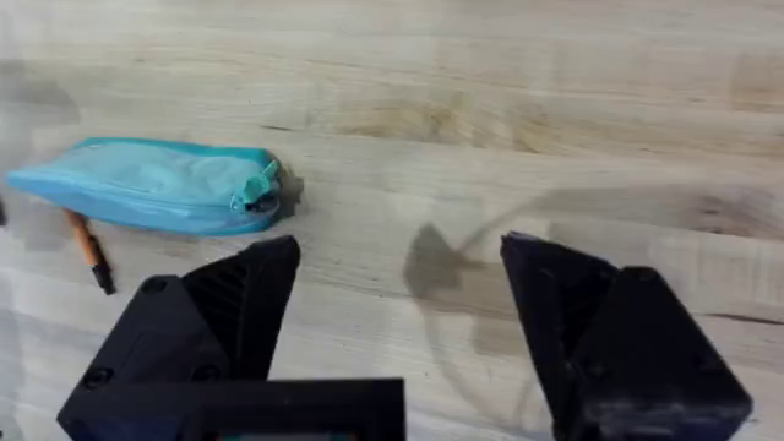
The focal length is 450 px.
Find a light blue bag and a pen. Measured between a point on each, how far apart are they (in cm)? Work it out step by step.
Light blue bag: at (180, 188), depth ~ 34.6 cm
Pen: at (88, 243), depth ~ 45.6 cm
Gap in the image plane ~ 15.5 cm
Depth gap = 45.6 - 34.6 = 11.0 cm
Straight-line distance = sqrt(gap in the image plane**2 + depth gap**2) = sqrt(15.5**2 + 11.0**2) = 19.0 cm
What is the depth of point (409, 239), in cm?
38.2
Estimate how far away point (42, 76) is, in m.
0.490
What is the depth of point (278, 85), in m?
0.418
